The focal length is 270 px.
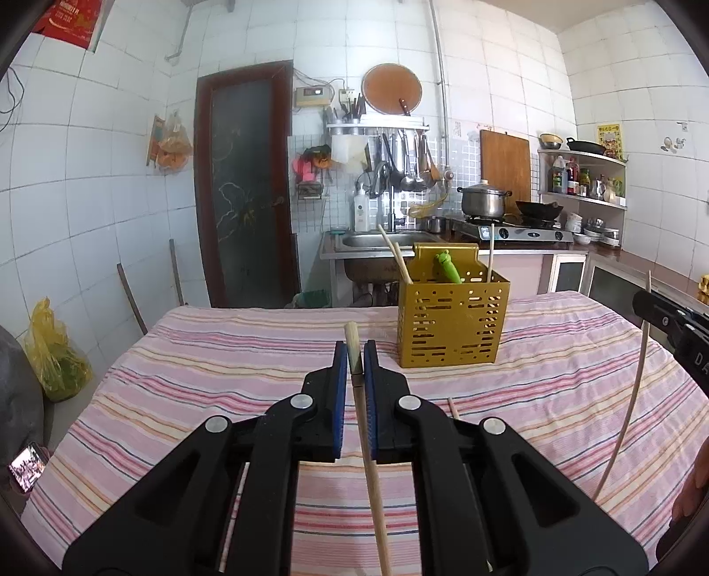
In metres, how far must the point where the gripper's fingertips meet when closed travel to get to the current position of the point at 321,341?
0.322

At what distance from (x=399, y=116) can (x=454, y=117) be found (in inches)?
15.08

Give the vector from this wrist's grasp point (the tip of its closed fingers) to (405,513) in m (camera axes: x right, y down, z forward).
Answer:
(0.043, 0.161, 0.036)

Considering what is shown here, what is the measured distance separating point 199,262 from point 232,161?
0.692 meters

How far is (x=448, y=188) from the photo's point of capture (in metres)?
1.534

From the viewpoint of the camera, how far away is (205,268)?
1645 millimetres

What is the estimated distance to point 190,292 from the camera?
1675mm

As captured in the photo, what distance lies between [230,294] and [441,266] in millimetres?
1658

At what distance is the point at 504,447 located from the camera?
5.1 cm

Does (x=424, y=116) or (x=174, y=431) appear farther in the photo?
(x=424, y=116)

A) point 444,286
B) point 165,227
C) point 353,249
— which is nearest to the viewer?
point 444,286

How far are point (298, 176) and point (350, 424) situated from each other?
1.459 m

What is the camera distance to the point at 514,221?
139.6cm

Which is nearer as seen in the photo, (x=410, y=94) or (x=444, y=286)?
(x=444, y=286)

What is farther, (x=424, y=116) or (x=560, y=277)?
(x=424, y=116)

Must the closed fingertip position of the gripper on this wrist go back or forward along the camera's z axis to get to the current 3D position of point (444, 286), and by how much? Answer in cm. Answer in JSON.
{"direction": "forward", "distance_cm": 20.5}

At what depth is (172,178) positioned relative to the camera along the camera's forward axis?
1.417m

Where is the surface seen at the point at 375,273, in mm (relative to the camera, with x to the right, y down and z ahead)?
(93, -39, 1190)

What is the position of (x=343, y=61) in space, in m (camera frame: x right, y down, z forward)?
(-0.067, -1.347, 1.274)

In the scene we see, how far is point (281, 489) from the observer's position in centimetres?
4.2

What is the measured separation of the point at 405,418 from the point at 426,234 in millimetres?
1465

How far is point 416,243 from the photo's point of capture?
401 mm

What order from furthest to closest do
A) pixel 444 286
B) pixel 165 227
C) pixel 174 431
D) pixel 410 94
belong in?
pixel 165 227, pixel 410 94, pixel 444 286, pixel 174 431

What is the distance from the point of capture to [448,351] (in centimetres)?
36.5

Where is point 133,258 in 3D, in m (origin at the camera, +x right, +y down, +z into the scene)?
(-1.218, -0.130, 1.138)

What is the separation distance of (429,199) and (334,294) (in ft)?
2.772

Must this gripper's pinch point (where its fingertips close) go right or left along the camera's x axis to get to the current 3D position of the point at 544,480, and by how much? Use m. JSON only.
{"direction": "right", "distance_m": 0.045}
